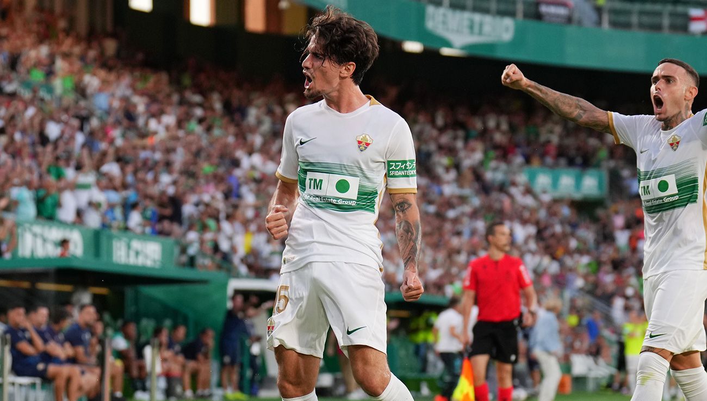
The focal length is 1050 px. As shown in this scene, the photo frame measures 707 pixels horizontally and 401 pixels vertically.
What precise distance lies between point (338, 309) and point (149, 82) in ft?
65.8

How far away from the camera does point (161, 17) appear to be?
3042 cm

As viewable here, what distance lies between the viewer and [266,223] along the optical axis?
5297mm

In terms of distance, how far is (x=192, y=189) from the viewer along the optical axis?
68.6ft

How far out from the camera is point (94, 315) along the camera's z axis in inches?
547

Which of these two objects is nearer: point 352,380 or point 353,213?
point 353,213

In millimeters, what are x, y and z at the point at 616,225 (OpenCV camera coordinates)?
(8260, 777, 32875)

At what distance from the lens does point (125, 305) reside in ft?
62.1

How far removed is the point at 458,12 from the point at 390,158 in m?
25.6

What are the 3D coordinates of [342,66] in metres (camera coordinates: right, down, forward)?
(-0.06, -0.70, 5.43)

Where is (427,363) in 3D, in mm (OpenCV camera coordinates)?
(1529, 3380, 21719)

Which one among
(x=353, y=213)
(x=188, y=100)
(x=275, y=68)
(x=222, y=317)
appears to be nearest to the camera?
(x=353, y=213)

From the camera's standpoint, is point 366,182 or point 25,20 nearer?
point 366,182

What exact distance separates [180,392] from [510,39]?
18476mm

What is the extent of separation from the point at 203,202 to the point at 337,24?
15.6m

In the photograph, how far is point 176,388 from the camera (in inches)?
644

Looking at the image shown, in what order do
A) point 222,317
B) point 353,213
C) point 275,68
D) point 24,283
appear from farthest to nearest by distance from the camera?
1. point 275,68
2. point 222,317
3. point 24,283
4. point 353,213

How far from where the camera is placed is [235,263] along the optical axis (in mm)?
20281

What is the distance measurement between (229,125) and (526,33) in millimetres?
11042

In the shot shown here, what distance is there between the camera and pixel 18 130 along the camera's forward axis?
17484mm

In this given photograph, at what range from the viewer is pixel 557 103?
6.81 m

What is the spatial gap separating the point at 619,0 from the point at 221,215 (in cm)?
1874

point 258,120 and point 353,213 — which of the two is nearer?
point 353,213
